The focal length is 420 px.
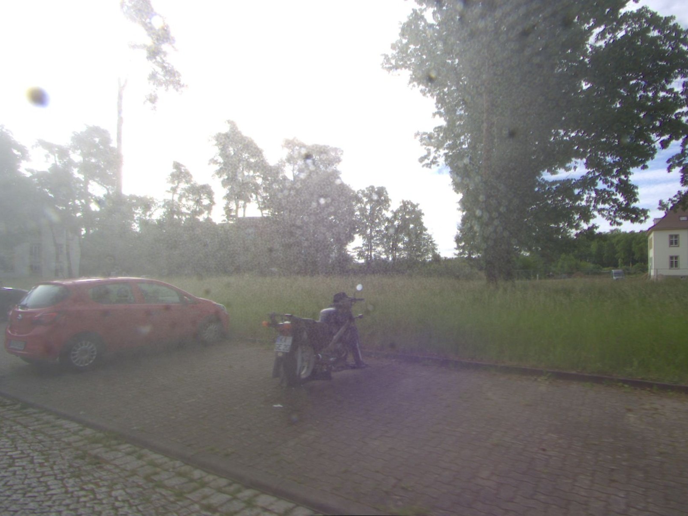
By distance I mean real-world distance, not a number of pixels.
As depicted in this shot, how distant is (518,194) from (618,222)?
10.9 m

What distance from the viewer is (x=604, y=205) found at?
25.7 metres

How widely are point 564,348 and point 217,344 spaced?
265 inches

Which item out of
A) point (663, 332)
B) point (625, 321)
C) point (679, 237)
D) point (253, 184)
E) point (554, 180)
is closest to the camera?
point (663, 332)

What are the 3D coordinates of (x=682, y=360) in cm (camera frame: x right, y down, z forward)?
(462, 134, 559)

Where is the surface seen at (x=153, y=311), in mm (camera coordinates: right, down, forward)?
(-3530, 964, 7929)

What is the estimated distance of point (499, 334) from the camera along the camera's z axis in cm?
702

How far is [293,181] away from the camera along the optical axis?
62.1 m

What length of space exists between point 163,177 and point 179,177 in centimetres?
362

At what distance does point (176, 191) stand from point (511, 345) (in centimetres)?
8126

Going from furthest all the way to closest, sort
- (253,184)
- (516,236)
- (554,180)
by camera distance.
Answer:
(253,184) > (554,180) > (516,236)

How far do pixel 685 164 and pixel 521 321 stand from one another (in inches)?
1805

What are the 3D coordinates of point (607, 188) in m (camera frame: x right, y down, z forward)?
(15.72, -4.00, 24.76)

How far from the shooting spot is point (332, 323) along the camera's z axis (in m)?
6.16

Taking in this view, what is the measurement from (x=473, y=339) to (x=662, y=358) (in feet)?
8.62

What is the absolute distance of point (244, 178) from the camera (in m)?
51.4

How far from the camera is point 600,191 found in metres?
25.0

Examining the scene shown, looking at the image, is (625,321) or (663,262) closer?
(625,321)

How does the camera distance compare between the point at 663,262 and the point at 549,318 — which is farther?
the point at 663,262

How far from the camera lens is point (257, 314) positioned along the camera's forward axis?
10.1 meters

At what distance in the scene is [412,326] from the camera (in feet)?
25.8

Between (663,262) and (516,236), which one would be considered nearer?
(516,236)

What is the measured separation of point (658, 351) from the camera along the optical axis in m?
6.12
